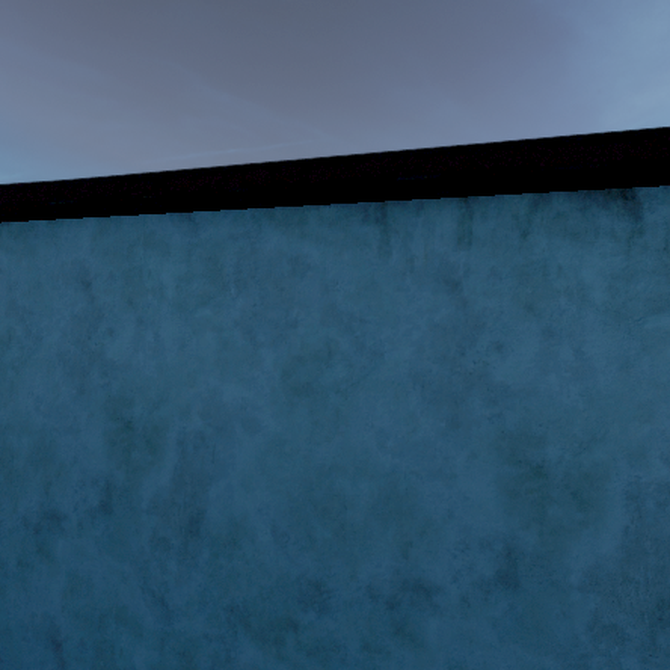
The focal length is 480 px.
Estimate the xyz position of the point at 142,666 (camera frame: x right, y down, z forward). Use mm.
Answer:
(-1240, 2126, 3007)

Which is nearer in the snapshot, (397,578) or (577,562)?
(577,562)

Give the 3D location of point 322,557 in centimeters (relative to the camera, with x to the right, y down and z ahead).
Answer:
(-8, 128, 280)

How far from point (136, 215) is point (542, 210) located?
8.39ft

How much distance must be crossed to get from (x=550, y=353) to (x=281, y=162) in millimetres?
1876

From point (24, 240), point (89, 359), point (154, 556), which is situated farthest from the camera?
point (24, 240)

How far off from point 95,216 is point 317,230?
1.67 metres

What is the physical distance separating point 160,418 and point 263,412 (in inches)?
28.9

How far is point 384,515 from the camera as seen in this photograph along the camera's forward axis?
108 inches

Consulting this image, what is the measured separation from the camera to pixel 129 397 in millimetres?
3174

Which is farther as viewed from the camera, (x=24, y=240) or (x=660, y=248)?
(x=24, y=240)

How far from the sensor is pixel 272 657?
2820 millimetres

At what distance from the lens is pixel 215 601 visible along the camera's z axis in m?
2.93

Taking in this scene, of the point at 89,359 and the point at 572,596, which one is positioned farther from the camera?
the point at 89,359

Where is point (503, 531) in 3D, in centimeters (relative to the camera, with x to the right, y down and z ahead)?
(86, 102, 260)

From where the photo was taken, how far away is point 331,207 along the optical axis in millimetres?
2941

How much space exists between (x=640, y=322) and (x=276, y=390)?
194cm

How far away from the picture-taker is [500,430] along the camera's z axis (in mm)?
2634

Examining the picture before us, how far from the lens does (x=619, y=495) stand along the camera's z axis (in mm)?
2493

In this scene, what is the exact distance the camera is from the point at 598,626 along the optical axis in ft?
8.11

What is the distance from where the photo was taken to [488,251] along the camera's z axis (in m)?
2.72

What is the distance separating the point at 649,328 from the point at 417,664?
211cm

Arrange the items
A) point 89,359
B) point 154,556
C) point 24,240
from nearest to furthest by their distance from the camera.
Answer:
point 154,556, point 89,359, point 24,240
